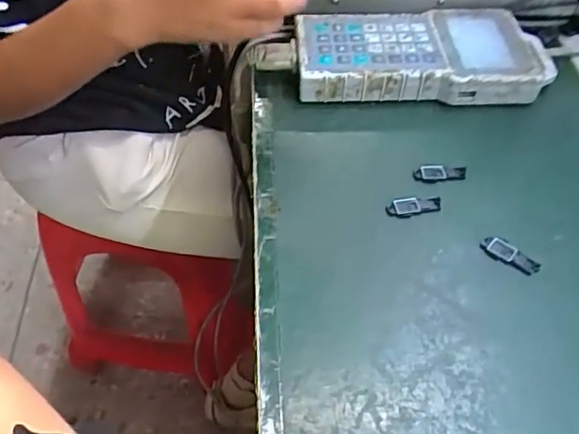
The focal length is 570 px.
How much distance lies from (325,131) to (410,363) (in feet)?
0.693

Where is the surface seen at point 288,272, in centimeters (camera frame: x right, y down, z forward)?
(-0.1, 3.7, 37.9)

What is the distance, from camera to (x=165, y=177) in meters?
0.651

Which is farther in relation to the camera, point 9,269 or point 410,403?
point 9,269

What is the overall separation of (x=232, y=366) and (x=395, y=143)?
58.5cm

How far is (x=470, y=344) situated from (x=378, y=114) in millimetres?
220

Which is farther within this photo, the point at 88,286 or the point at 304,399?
the point at 88,286

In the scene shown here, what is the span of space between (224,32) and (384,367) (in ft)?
0.924

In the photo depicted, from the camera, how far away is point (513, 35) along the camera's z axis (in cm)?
51.5

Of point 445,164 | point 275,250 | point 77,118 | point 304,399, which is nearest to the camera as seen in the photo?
point 304,399

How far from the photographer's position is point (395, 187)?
0.425 meters

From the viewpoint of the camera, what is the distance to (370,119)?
483 millimetres

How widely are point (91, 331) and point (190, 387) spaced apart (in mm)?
219

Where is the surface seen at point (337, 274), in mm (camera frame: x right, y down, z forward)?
(32, 39, 380)

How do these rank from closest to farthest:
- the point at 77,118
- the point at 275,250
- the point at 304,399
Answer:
the point at 304,399
the point at 275,250
the point at 77,118

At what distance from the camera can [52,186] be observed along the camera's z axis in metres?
0.648

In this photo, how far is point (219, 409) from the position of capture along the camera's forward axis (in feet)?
3.083

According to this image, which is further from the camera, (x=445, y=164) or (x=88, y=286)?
(x=88, y=286)

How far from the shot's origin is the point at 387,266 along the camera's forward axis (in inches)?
15.15

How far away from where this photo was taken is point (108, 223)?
2.286 ft

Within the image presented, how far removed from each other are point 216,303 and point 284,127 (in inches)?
16.44

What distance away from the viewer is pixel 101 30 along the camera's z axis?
444mm

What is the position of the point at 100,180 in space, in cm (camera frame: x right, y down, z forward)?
(-21.0, -4.0, 63.3)
